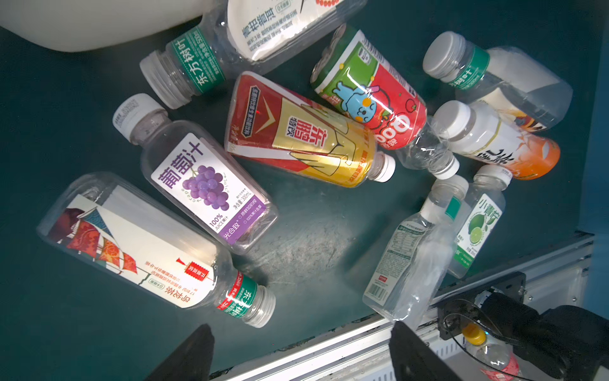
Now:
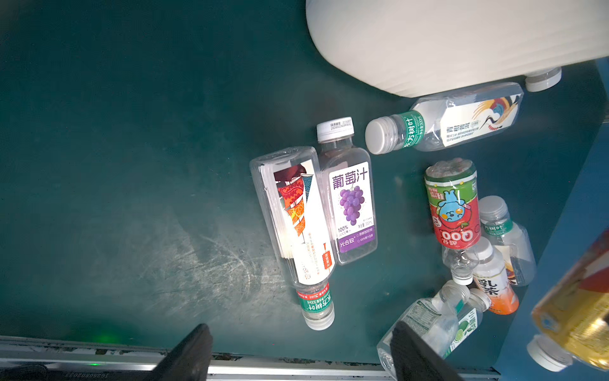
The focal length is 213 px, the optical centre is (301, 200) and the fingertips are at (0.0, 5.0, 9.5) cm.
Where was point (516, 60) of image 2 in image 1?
out of view
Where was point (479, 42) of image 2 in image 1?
out of view
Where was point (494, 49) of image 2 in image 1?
out of view
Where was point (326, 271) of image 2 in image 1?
[206, 282]
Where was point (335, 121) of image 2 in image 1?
[115, 116]
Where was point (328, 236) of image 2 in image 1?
[178, 249]
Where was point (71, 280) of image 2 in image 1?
out of view
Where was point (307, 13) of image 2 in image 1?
out of view
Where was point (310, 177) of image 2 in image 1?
[94, 212]
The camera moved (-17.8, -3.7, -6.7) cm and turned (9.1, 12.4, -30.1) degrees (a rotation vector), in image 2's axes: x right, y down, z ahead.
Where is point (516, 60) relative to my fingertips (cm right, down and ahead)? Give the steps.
Match in image 1: out of view, so can't triangulate
Depth by eye ~ 16.0 cm
Right of the camera ~ 16.1 cm
Down from the camera ~ -9.9 cm
From the fingertips = (right, down, depth) - fingertips = (16.1, -9.9, 16.0) - (0.0, 5.0, 9.5) = (16.1, -14.9, 6.5) cm
Between the fingers? no
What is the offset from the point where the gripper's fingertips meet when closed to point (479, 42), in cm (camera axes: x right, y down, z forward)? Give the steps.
Match in image 1: out of view, so can't triangulate
Depth by eye ~ 15.0 cm
Right of the camera ~ 12.6 cm
Down from the camera ~ -10.5 cm
From the fingertips = (right, down, depth) - fingertips = (12.6, -10.5, 15.0) - (0.0, 5.0, 9.5) = (12.6, -15.5, 5.5) cm
Between the fingers? no
